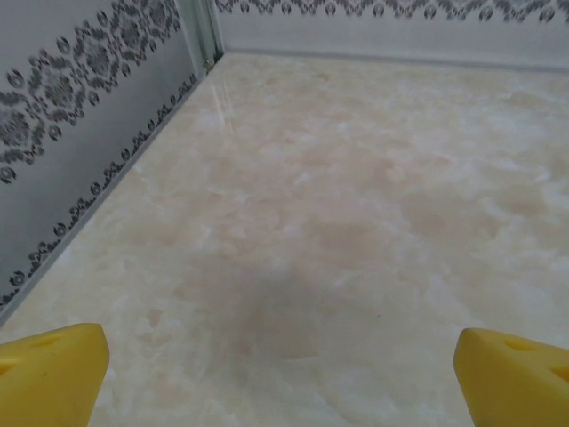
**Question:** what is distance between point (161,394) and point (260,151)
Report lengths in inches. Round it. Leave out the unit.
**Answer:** 9

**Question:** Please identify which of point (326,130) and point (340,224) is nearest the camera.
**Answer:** point (340,224)

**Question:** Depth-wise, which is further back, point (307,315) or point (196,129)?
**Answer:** point (196,129)

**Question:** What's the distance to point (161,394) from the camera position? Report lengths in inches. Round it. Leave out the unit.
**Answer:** 8

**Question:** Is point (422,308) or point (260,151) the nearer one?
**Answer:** point (422,308)

